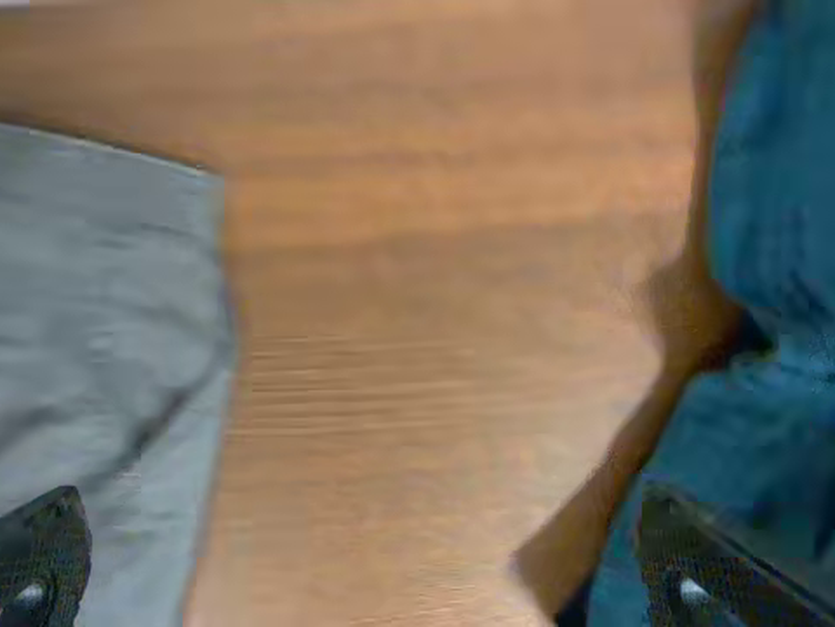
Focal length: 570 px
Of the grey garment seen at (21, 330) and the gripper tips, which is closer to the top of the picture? The grey garment seen at (21, 330)
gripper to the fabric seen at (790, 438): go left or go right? Right
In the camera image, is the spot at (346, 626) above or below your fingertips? Below
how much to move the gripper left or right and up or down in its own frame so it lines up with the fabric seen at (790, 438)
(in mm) Right by 233 millimetres, down by 123 millimetres
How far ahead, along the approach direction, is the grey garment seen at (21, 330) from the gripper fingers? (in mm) Roughly 183 millimetres
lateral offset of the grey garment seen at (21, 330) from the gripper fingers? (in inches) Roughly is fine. Left by 7 inches
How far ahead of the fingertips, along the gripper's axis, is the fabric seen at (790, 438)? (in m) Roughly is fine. Roughly 0.18 metres
